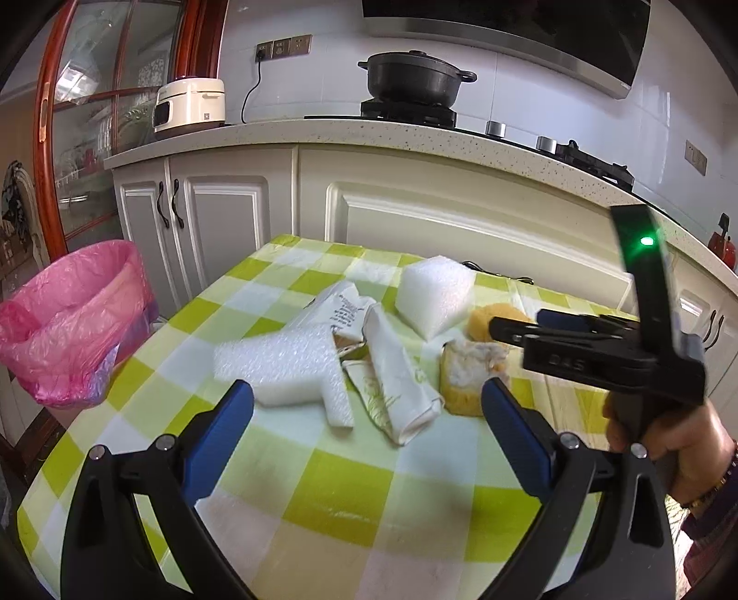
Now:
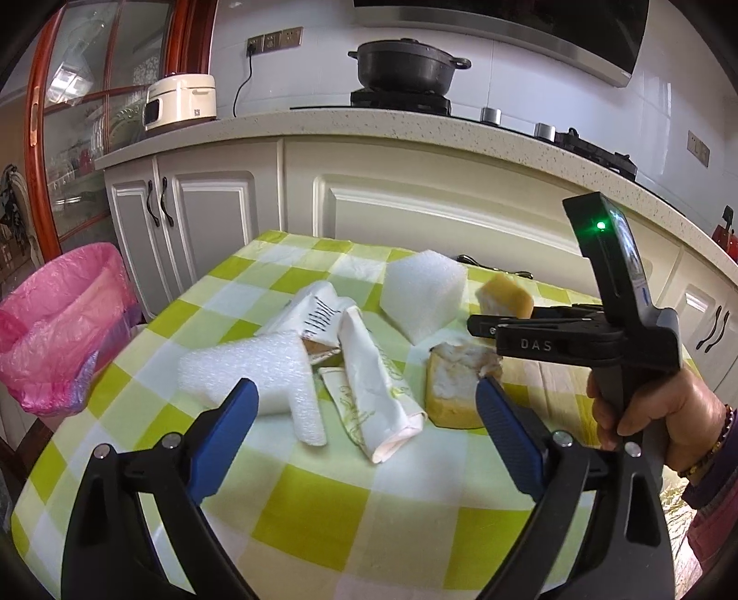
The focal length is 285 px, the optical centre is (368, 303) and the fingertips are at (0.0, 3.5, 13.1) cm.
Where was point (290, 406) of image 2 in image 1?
[323, 393]
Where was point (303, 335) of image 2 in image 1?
[332, 329]
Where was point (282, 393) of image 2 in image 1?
[317, 380]
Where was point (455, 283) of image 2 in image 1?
[464, 286]
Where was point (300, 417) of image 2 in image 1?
[336, 400]
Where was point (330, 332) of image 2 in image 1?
[355, 327]
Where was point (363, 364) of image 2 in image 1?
[390, 354]
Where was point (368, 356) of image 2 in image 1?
[394, 347]
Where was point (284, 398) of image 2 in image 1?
[317, 385]
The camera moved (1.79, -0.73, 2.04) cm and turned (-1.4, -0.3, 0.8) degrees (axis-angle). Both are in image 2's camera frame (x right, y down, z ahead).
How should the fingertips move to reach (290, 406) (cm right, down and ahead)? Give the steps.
In image 1: (323, 393)
Lens distortion: too large to triangulate
Depth by eye ~ 14.2 cm
Right of the camera ~ -4.2 cm
Down from the camera ~ 5.6 cm
Offset = (right, down, depth) - fingertips = (-4.2, 5.6, 14.2) - (0.0, 3.5, 13.1) = (-4.2, 2.1, 1.1) cm
If I closed now, would that point be between the fingertips? no
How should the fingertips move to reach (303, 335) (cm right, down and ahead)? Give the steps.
In image 1: (332, 329)
Lens distortion: small
Without the rotation = (332, 329) rotated by (1.4, 0.3, -0.8) degrees = (334, 322)
Disparity in x = 334 - 303 = 31 px
Pixels from centre = 334 - 368 = -34 px
Depth = (focal length * move right - pixels from centre * move ahead) / disparity = (285 * 1.79 - (-34) * 2.04) / 31 = (510.15 - (-69.36)) / 31 = 579.51 / 31 = 18.7 cm
Right of the camera ~ -4.4 cm
Down from the camera ~ 2.2 cm
Offset = (right, down, depth) - fingertips = (-4.4, 2.2, 18.7) - (0.0, 3.5, 13.1) = (-4.4, -1.3, 5.6) cm
If I closed now, would that point be between the fingertips? no
